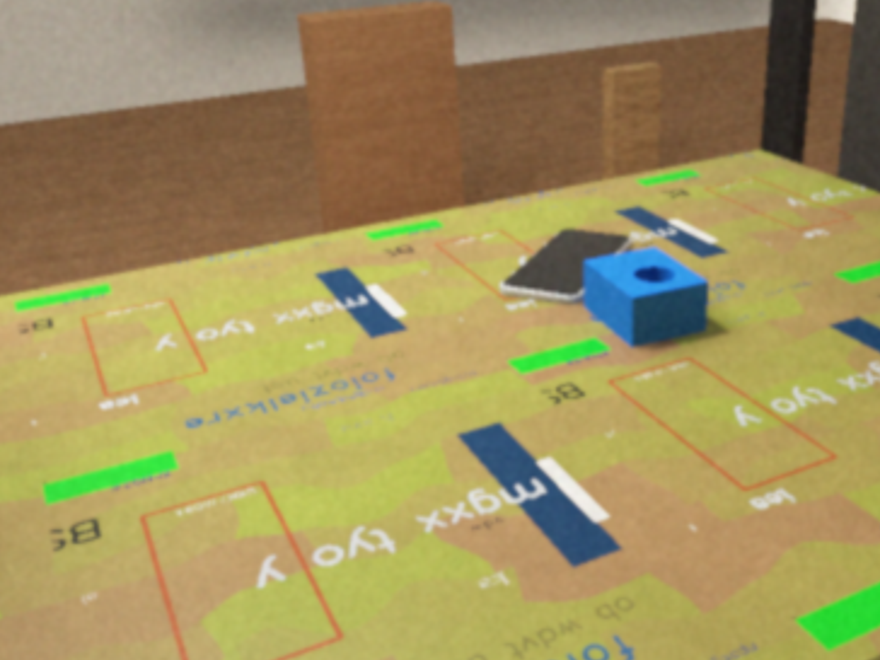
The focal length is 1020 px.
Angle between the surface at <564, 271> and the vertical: 90 degrees
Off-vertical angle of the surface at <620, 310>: 0 degrees
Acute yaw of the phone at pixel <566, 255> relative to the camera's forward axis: 30 degrees
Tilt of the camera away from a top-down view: 64 degrees
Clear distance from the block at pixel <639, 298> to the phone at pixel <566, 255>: 0.8cm
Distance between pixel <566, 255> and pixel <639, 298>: 17.3cm
